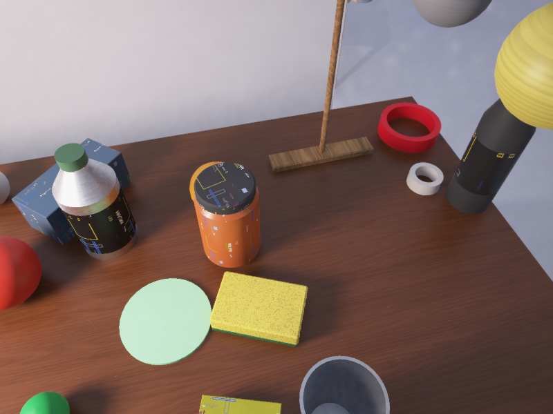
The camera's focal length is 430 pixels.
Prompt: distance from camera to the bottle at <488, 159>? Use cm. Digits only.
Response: 52.1

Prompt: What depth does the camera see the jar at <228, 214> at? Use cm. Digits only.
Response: 45.3

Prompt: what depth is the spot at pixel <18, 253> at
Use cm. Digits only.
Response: 47.1

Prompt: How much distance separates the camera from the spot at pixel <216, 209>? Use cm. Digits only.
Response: 44.7

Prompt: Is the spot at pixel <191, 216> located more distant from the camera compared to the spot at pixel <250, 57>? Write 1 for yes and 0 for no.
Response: 0

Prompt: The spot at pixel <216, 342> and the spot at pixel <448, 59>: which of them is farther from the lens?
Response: spot at pixel <448, 59>

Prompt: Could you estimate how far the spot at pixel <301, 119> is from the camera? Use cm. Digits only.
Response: 71.9

